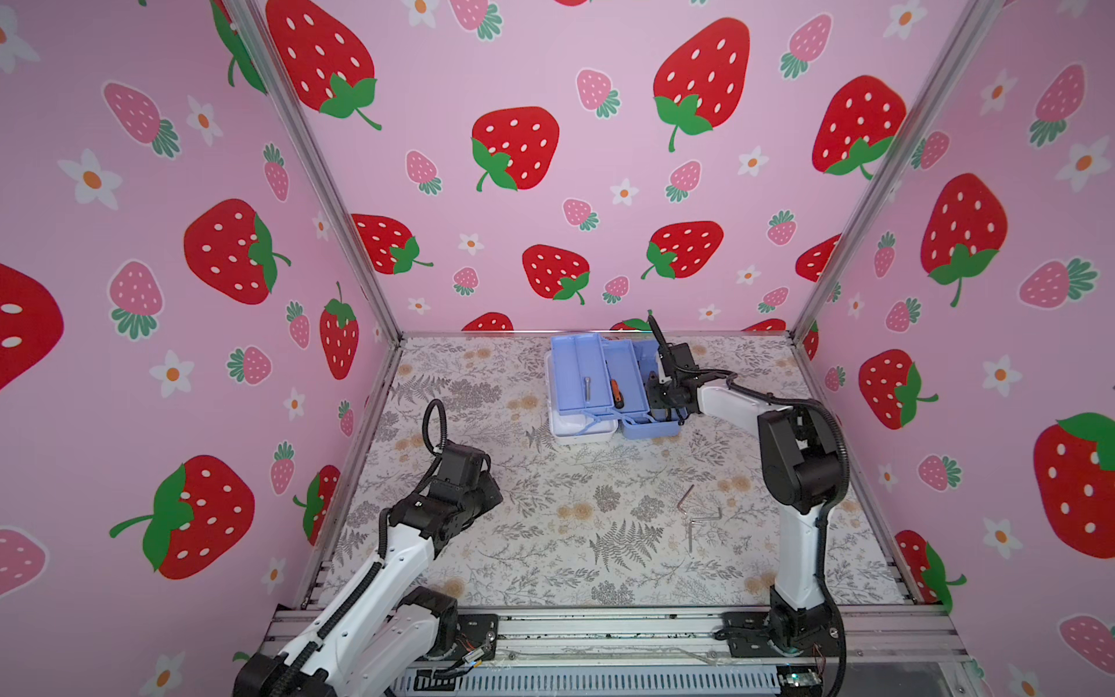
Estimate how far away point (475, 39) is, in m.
0.744
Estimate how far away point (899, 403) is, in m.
0.887
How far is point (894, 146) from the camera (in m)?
0.869
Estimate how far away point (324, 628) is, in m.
0.437
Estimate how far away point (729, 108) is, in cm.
83.1
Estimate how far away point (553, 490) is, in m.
0.941
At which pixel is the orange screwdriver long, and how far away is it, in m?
(617, 391), 1.000 m
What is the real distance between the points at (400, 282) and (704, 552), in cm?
99.5
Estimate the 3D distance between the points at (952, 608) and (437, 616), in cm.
90.8
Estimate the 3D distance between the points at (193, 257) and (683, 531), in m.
0.957
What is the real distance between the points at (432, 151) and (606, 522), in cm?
86.2
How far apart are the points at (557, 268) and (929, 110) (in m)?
0.808
